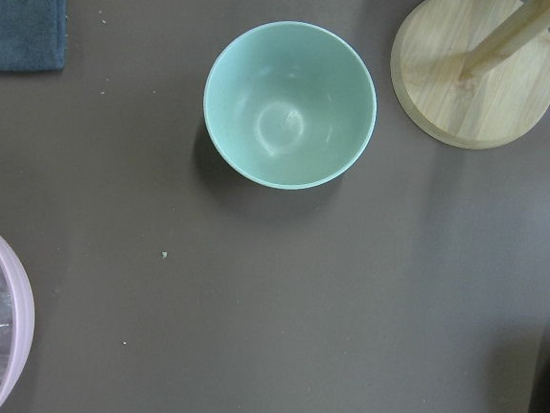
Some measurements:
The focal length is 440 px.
the pale green bowl at (290, 103)_width (inches):
5.3
